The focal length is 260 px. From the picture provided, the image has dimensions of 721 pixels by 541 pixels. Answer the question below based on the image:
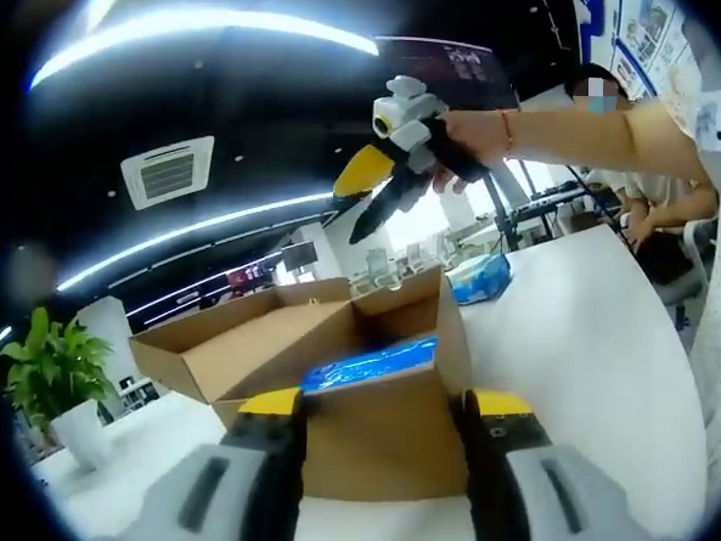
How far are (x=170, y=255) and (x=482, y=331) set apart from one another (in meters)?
5.25

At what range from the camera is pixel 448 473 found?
0.297ft

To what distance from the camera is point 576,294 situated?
0.24m

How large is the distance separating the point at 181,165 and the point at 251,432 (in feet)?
8.86

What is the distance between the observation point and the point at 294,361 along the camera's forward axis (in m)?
0.20

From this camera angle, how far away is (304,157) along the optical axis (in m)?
3.41

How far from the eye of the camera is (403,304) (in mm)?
354

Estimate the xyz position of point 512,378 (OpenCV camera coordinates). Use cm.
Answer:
(13.0, 9.3, 17.9)

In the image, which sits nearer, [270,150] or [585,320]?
[585,320]

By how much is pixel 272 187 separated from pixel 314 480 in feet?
13.63

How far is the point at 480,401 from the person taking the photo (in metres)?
0.09

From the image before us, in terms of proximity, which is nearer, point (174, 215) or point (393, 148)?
point (393, 148)

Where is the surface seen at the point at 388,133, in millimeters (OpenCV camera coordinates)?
(29, -153, 255)

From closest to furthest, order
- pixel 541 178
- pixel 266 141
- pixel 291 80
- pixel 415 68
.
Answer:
pixel 415 68 → pixel 291 80 → pixel 266 141 → pixel 541 178

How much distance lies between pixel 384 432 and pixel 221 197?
149.92 inches

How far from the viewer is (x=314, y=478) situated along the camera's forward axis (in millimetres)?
112

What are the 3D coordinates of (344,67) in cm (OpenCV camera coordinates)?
(-20.5, -203.9, 197.1)

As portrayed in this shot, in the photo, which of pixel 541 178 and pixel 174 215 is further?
pixel 541 178

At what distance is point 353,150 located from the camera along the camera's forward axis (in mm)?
3911

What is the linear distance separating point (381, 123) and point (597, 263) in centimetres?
39.1

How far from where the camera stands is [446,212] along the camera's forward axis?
15.090 ft

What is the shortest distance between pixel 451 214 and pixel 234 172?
3.76 m

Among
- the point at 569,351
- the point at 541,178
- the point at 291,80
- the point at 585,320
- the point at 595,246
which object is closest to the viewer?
the point at 569,351
